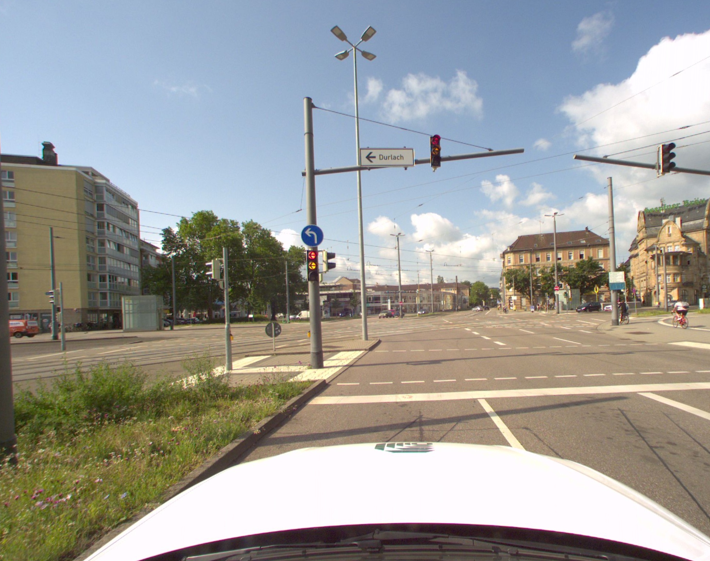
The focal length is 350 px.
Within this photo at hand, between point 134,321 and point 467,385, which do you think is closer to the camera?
point 467,385

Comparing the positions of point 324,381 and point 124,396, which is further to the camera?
point 324,381

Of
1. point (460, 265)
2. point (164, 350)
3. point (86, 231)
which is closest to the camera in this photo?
point (164, 350)

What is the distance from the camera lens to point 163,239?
67.4m

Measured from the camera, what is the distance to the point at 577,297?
216ft

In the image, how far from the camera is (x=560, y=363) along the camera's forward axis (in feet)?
29.3

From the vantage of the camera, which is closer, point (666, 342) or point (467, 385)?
point (467, 385)

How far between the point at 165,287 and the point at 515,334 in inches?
2264

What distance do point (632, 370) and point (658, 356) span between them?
337 cm

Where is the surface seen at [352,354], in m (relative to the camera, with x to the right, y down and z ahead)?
(-0.04, 2.56, 12.33)

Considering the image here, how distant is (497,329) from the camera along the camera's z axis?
73.4ft

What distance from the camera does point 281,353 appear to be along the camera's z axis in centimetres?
1354

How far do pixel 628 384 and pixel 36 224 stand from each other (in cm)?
6923

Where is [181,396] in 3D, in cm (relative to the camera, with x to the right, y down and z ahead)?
(-284, 191, 617)

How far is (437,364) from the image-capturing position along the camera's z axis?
31.3 feet

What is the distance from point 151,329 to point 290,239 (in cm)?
4252

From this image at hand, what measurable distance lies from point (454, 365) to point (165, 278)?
6326cm

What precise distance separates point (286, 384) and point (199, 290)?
237 feet

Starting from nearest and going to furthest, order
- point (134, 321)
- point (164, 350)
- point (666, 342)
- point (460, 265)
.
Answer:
point (666, 342), point (164, 350), point (460, 265), point (134, 321)

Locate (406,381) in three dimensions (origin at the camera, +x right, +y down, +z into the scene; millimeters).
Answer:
(1135, 2158, 7452)

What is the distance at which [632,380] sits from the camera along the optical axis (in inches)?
256

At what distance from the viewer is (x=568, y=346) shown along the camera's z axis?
13.0m

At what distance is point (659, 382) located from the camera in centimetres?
622
